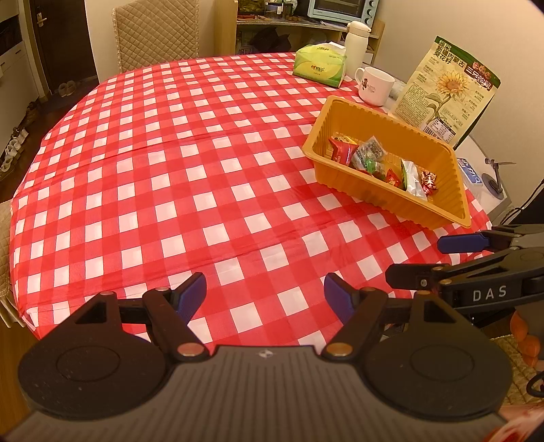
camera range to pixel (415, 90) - 48.7 cm
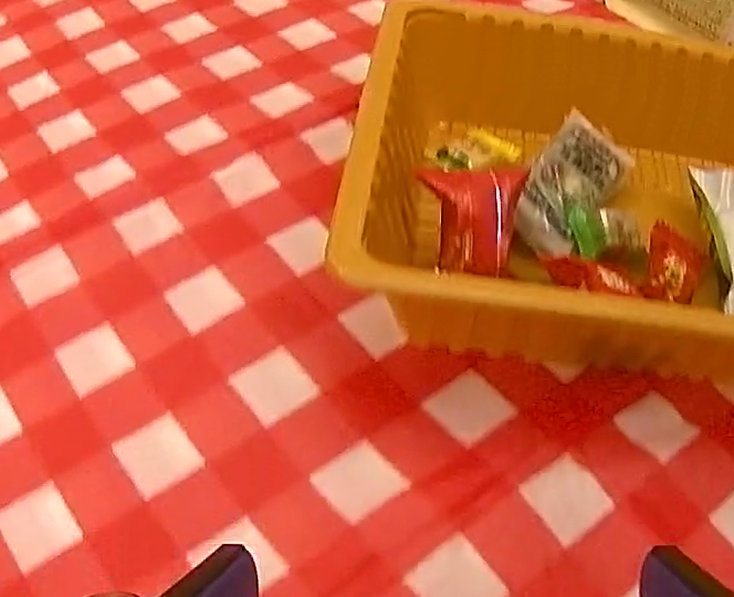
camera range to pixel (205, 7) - 54.5 cm
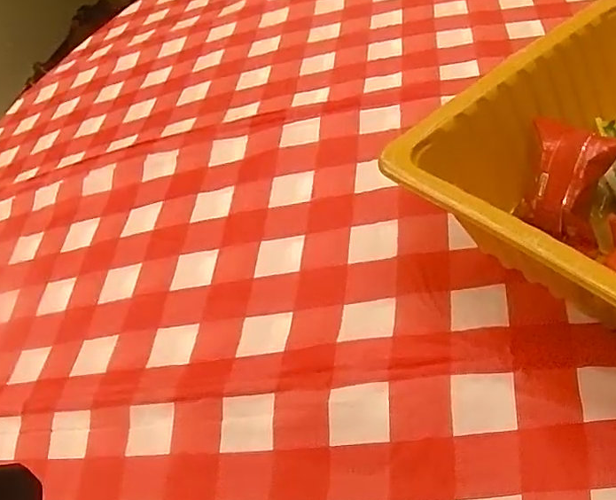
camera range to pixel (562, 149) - 31.1 cm
